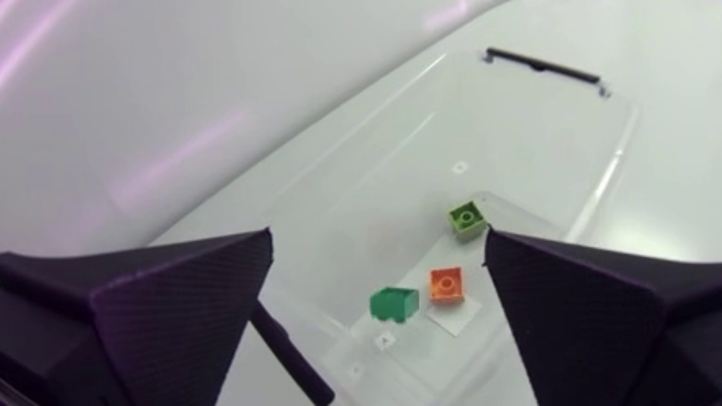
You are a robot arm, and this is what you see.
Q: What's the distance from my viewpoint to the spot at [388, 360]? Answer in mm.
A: 337 mm
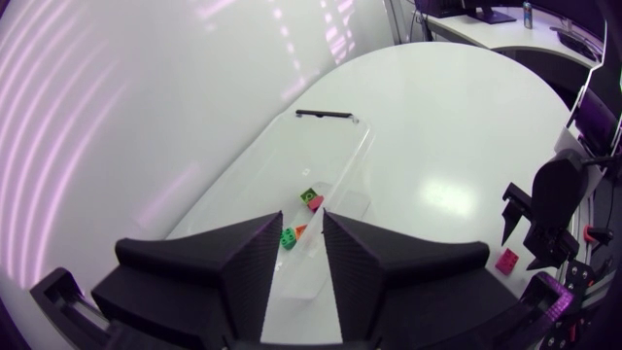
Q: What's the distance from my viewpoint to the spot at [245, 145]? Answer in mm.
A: 716 mm
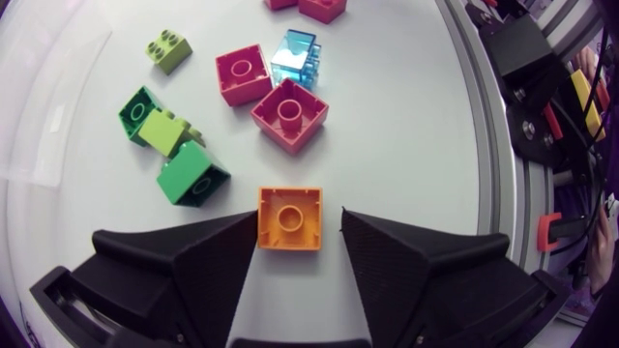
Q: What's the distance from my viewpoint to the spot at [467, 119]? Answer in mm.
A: 142 mm
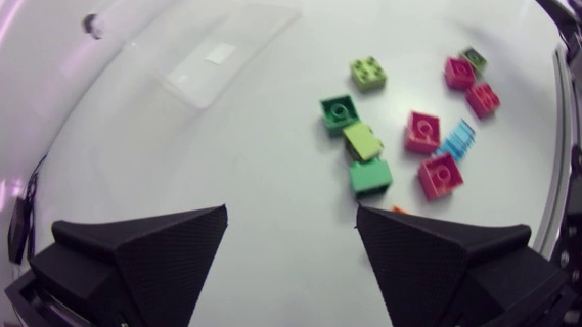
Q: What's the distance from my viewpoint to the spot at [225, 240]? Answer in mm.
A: 208 mm
